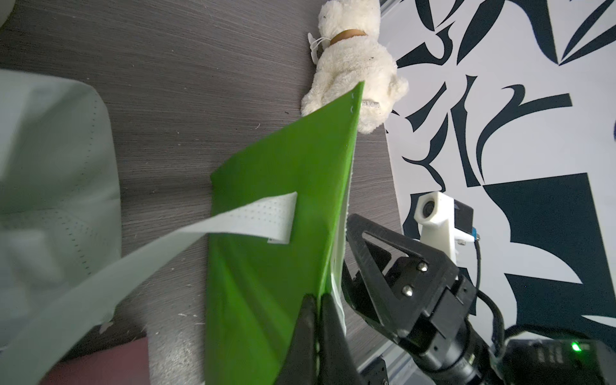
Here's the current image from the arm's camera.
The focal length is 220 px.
How far is the spot at pixel column 282, row 67 from where the picture was taken, in millimeters?
around 378mm
I'm trying to figure out if the spot at pixel column 142, row 293 or the spot at pixel column 525, row 350 is closer to the camera. Which?
the spot at pixel column 525, row 350
Find the real distance, not the image one, between the spot at pixel column 282, row 67 and the spot at pixel column 160, row 173. Answer in millimeters.
around 253mm
When you look at this picture and think about how far things are from the camera, which would you say is nearer, the spot at pixel column 160, row 173 or the spot at pixel column 481, row 113?
the spot at pixel column 160, row 173
Depth to the spot at pixel column 288, row 29, please. Answer in millimeters.
around 399mm
What's the 3D distance the spot at pixel column 288, row 29 to the spot at pixel column 200, row 311, in millimeters?
around 444mm
How far is the spot at pixel column 200, row 311 from where the picture was taken, in millimeters?
around 255mm
Find the real distance, not the image one, between the spot at pixel column 142, row 293 and the spot at pixel column 525, row 350. Answer in millimeters.
around 338mm
